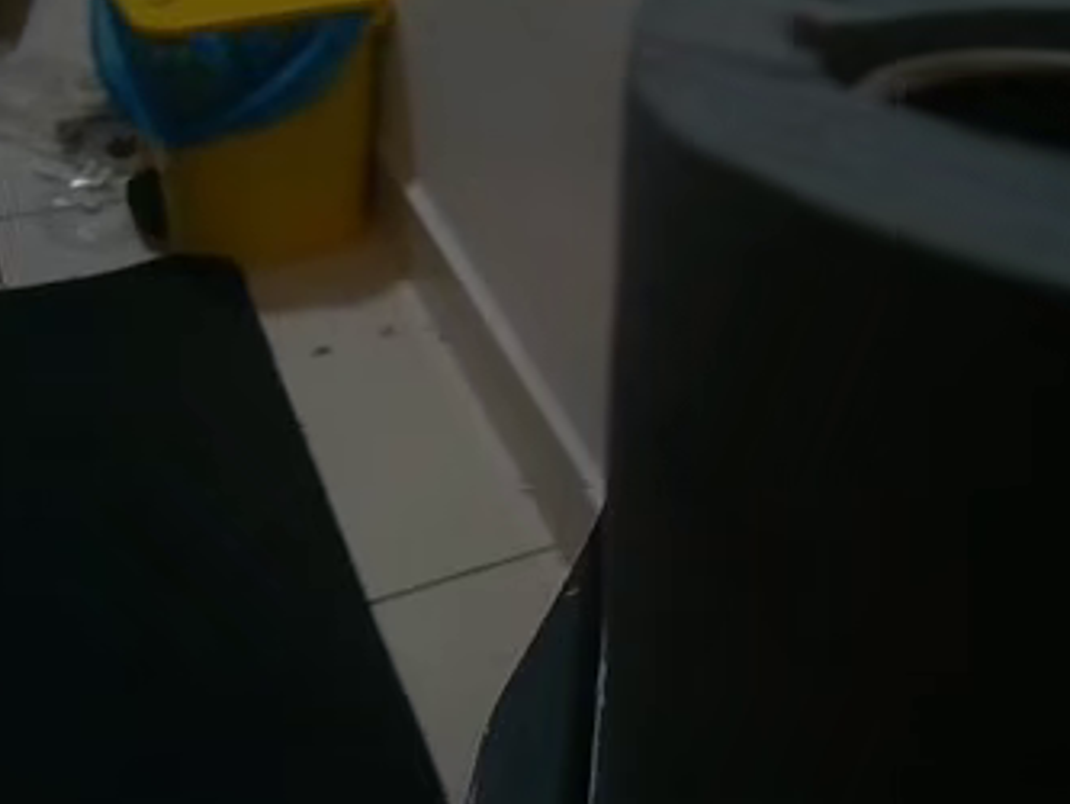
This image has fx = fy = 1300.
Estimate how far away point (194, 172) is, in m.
1.096
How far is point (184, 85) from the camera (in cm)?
103.6
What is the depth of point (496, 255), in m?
1.016
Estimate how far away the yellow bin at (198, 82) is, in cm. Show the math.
True size ≈ 22.7 cm
Opposite edges: (101, 82), (380, 82)
Size in the image = 380 - 101 = 279 px
Distance = focal length × true size / size in the image = 1300 × 22.7 / 279 = 105.8 cm
